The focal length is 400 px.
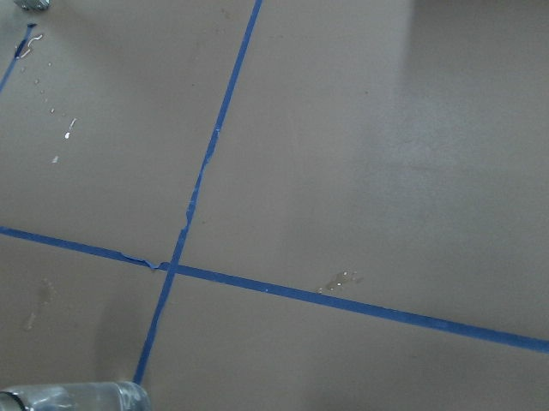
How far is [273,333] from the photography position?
390mm

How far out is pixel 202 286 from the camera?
425 mm

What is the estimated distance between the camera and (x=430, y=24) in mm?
471

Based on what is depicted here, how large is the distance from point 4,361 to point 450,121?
1.857 ft

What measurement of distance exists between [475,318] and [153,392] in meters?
0.32

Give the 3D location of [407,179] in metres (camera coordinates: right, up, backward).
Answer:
(0.137, 0.026, -0.411)

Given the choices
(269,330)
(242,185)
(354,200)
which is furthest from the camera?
(242,185)

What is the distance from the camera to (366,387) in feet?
1.16

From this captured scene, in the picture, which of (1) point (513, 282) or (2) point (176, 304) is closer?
(1) point (513, 282)

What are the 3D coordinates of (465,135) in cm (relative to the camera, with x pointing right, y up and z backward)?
(19.7, 7.1, -41.3)

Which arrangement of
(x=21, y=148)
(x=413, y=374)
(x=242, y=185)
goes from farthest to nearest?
(x=21, y=148) > (x=242, y=185) > (x=413, y=374)

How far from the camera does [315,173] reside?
1.442 ft

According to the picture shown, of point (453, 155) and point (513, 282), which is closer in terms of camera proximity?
point (513, 282)

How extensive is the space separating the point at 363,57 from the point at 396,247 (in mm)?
237

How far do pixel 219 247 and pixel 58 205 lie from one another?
236mm

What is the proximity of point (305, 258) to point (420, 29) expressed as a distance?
12.05 inches

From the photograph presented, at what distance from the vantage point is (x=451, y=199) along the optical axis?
15.49 inches

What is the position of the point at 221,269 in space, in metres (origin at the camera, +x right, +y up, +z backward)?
(-0.058, -0.070, -0.427)

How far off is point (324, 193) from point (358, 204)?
3.8 cm

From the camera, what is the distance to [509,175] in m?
0.39

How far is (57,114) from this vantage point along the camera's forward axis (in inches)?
22.54

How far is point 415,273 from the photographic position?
0.38 meters

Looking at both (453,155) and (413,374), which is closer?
(413,374)
